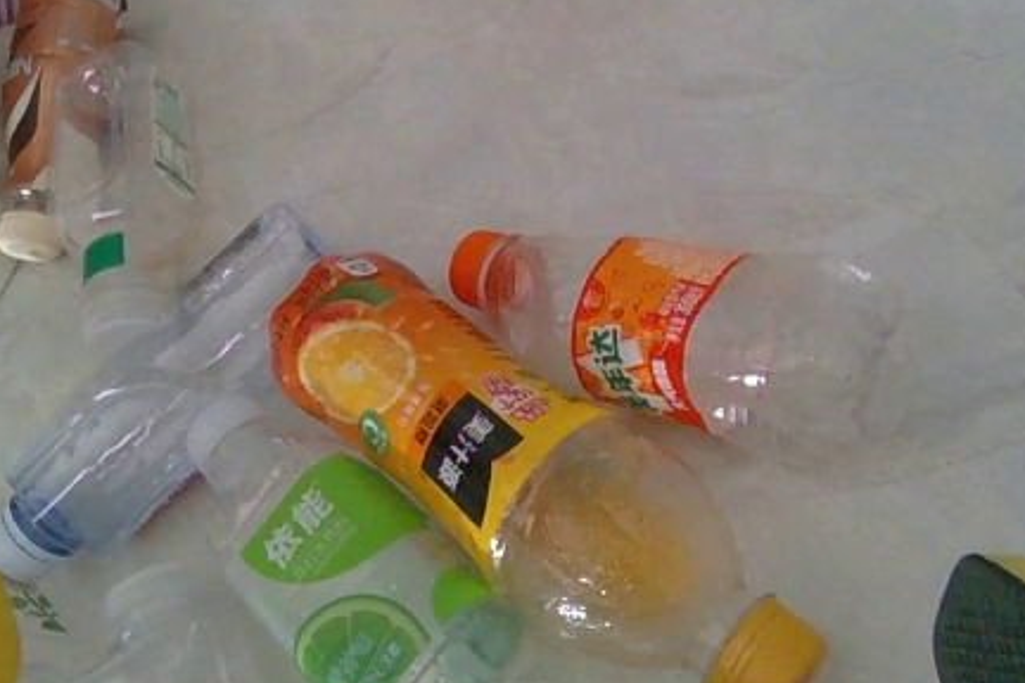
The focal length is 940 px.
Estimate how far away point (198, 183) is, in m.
0.473
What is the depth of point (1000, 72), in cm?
32.4
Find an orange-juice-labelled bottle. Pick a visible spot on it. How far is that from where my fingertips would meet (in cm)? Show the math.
Where the fingertips would meet: pixel (476, 610), depth ~ 9.3 cm
Orange-juice-labelled bottle: pixel (570, 506), depth ~ 25.7 cm
Forward = object depth - fingertip depth = 25.7 - 9.3 = 16.4 cm
Right of the fingertips ~ 2.9 cm
Down from the fingertips ~ 3.3 cm
Straight-line distance = sqrt(forward**2 + right**2 + down**2) = sqrt(16.4**2 + 2.9**2 + 3.3**2) = 17.0 cm
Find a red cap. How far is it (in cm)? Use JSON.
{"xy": [468, 262], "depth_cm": 34.3}
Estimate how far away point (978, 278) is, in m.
0.295
